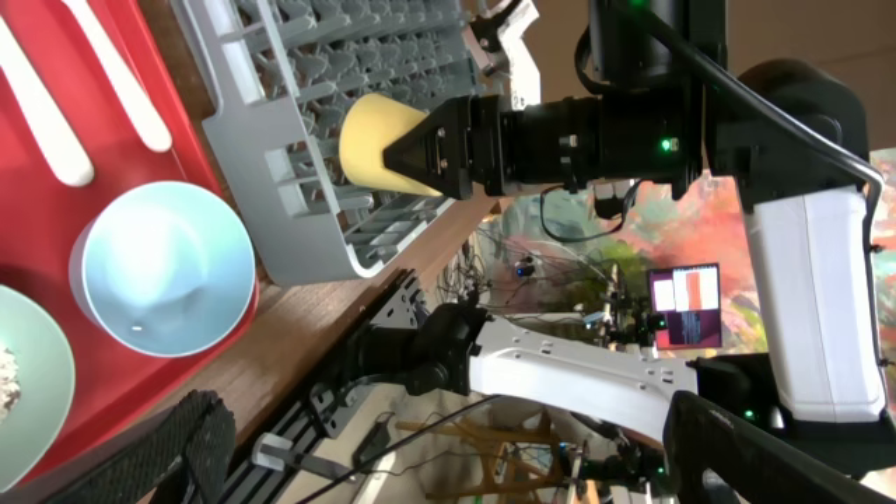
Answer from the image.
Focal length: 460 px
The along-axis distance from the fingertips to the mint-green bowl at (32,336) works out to 13 cm.
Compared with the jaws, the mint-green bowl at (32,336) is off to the left.
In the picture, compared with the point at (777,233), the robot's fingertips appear lower.
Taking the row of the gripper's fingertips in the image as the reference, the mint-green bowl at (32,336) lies above it.
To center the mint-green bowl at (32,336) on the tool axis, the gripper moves 23 cm left and 8 cm down.
